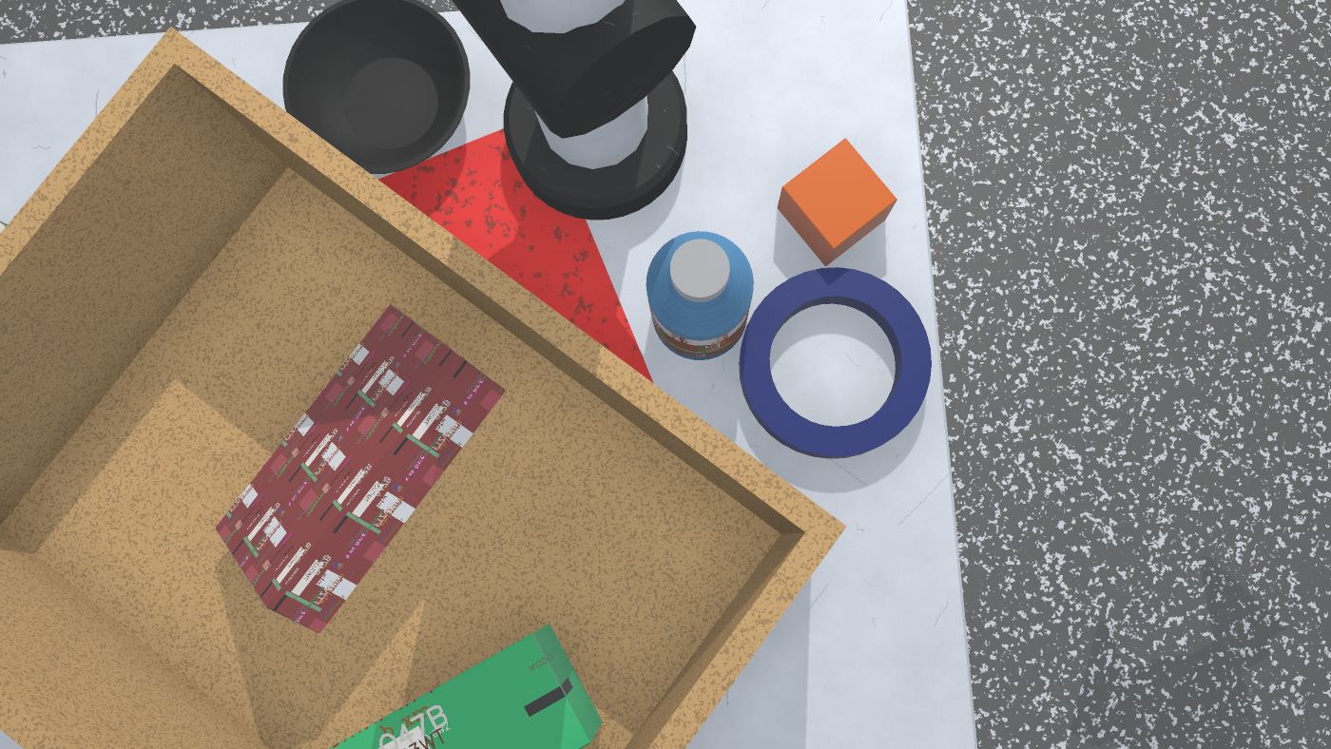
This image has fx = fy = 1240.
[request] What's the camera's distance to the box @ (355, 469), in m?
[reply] 0.65
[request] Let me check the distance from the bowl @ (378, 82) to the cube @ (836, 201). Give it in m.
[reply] 0.29
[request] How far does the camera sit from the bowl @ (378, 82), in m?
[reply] 0.77
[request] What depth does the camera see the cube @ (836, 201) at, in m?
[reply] 0.70
